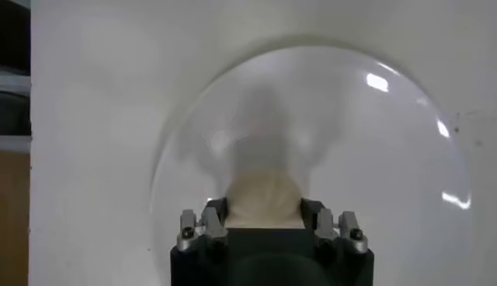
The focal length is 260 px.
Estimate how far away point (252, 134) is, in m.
0.25
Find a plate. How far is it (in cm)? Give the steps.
Location: (313, 113)
Edge pixels: (159, 164), (465, 167)
Size in pixels = √((465 − 159)² + (167 − 164)²) = 306 px
True size ≈ 30.7 cm
Depth = focal length × true size / size in pixels = 260 × 30.7 / 306 = 26.1 cm
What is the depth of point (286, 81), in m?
0.24
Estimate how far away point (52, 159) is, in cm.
24.0
